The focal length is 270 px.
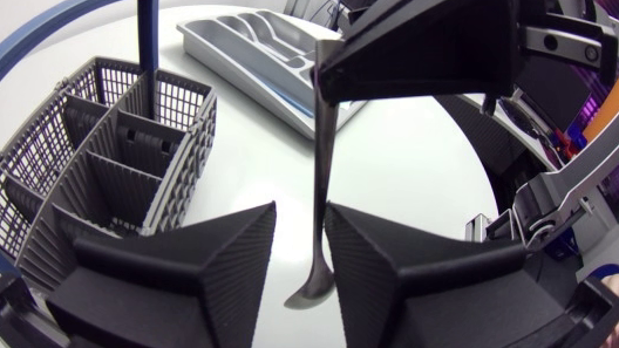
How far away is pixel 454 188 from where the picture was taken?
474mm

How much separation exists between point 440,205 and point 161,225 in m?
0.424

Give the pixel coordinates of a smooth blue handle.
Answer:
(42,32)

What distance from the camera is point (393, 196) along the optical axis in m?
0.397

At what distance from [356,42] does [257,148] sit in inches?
11.73

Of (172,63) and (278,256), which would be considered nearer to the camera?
(278,256)

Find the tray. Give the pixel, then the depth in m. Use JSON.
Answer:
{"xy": [244, 46], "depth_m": 0.446}

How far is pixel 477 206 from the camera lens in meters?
0.465

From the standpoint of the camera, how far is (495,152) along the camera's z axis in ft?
6.208

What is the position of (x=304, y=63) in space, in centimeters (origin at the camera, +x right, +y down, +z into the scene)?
(-0.9, -20.9, 47.5)

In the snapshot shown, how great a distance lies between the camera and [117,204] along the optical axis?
0.186 meters

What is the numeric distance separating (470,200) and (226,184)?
456 millimetres

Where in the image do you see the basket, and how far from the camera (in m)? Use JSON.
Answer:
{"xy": [113, 149], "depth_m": 0.182}

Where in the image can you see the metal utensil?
(321, 172)

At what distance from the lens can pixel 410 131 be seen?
0.543 meters

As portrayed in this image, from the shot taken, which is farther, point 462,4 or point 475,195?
point 475,195

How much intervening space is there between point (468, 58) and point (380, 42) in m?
0.042

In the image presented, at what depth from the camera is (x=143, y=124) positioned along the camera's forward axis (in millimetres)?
185

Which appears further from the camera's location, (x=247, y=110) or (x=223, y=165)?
(x=247, y=110)

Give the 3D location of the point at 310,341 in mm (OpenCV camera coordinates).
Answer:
(2, 167, 226)

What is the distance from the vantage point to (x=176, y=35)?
47.3 centimetres
